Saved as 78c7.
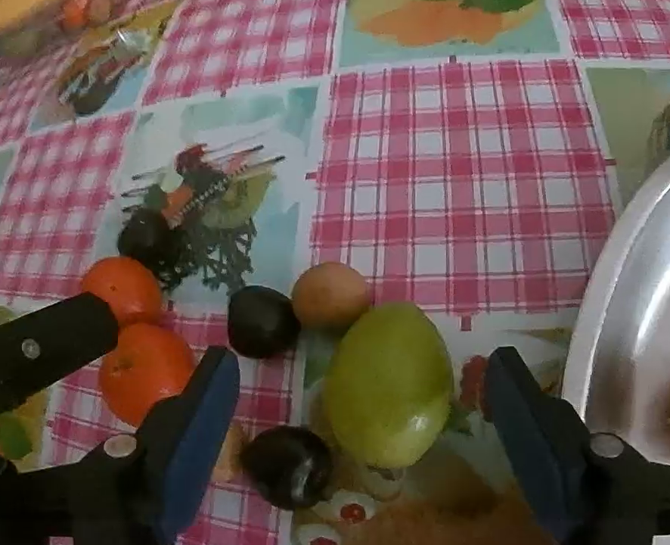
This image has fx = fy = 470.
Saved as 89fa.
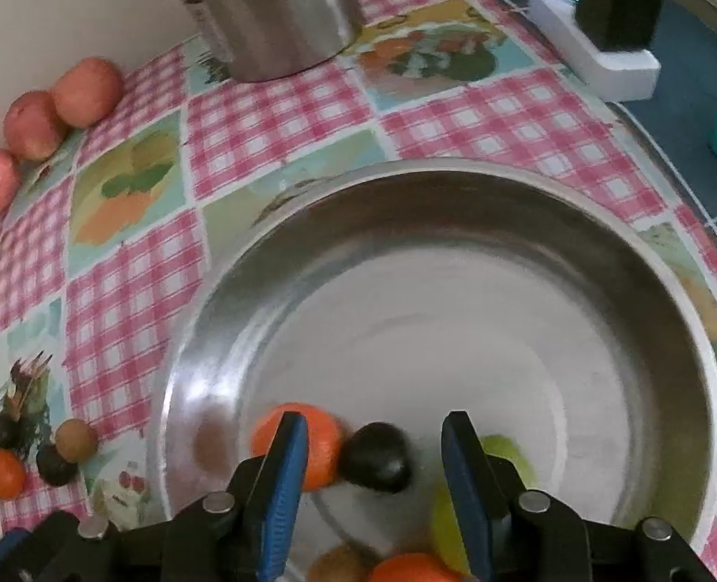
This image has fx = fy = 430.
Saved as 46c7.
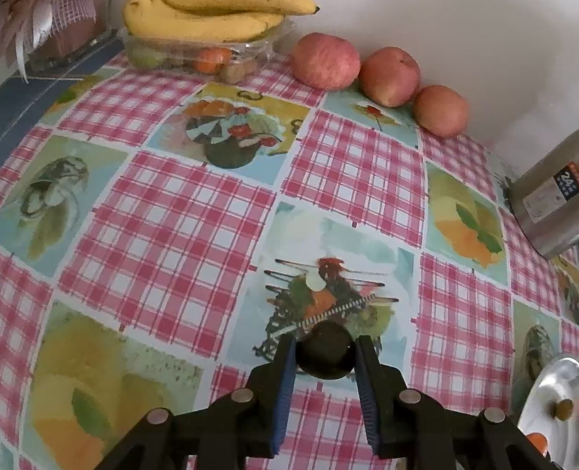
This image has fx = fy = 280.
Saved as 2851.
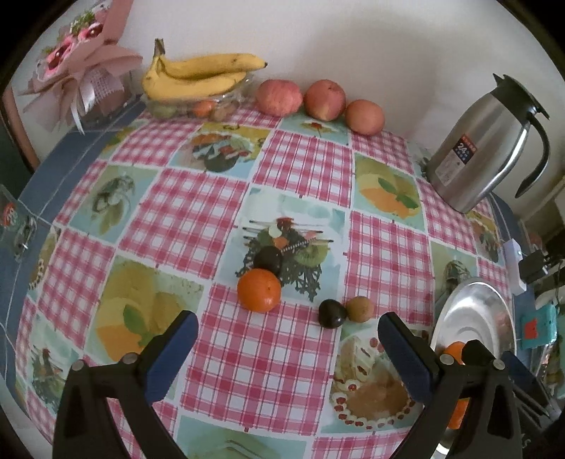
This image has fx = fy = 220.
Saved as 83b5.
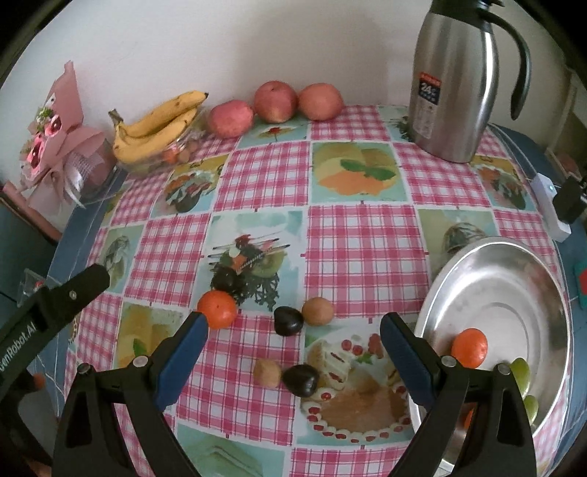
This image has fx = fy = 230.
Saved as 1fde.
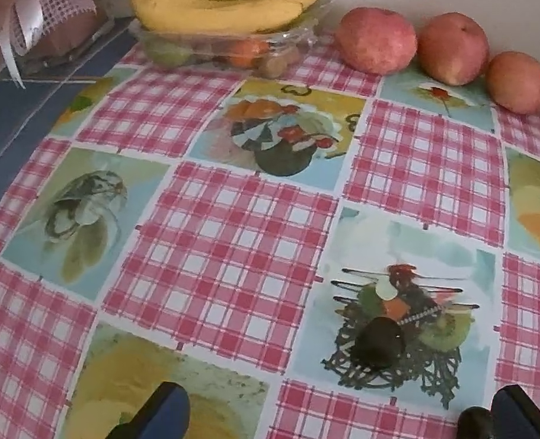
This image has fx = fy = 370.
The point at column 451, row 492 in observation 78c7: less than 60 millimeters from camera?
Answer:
no
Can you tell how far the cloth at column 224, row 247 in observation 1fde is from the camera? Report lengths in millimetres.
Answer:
228 millimeters.
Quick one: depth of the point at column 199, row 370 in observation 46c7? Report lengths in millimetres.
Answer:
138 millimeters.
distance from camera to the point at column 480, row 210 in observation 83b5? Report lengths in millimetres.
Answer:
Somewhere near 203 millimeters.
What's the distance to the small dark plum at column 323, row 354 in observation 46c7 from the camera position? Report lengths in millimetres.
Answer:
I'd estimate 109 millimeters.
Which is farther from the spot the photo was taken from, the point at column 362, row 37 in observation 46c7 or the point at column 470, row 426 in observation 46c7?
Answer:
The point at column 362, row 37 in observation 46c7, by depth.
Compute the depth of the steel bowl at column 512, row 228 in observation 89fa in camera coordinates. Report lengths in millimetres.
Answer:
Its depth is about 176 millimeters.
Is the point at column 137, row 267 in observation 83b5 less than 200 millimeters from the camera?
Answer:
no
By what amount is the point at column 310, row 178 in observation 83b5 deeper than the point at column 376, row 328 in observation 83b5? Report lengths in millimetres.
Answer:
The point at column 310, row 178 in observation 83b5 is 86 millimeters farther back.
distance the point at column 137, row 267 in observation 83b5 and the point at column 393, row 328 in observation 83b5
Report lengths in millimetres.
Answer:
They're about 313 millimeters apart.
